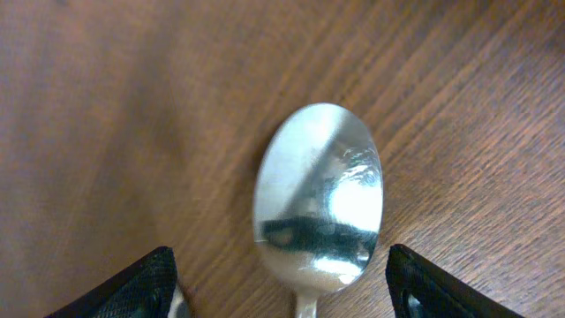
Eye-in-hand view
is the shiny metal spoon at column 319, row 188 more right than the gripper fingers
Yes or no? Yes.
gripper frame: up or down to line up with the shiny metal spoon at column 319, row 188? up
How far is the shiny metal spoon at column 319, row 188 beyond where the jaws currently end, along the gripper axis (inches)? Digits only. 0.4
